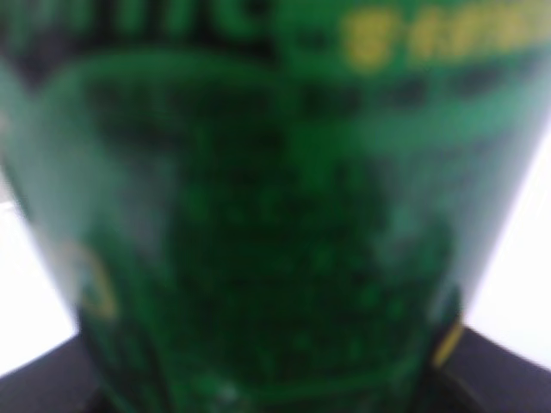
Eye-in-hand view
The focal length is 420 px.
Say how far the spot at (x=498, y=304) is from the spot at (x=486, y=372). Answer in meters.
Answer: 0.107 m
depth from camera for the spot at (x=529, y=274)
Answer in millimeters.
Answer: 170 mm
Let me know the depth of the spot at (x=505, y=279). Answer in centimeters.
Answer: 16.8 cm
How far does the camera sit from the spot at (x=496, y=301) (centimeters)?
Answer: 16.0 cm
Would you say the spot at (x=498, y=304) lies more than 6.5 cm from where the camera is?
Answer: yes
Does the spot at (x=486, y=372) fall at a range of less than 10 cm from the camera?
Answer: yes
